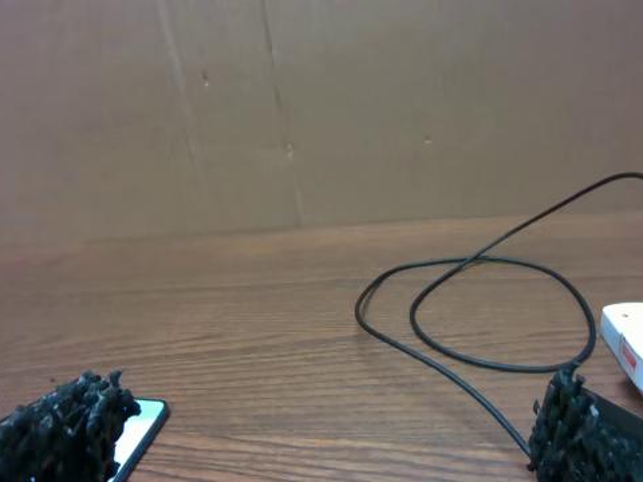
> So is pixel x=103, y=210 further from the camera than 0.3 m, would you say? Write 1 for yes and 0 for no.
1
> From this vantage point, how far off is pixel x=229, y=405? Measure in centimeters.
35.6 cm
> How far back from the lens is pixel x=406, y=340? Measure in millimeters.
394 mm
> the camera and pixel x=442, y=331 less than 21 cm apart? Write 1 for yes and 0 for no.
0
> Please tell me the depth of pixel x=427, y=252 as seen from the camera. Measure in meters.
0.536 m
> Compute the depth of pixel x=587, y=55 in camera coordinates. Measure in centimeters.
49.9 cm
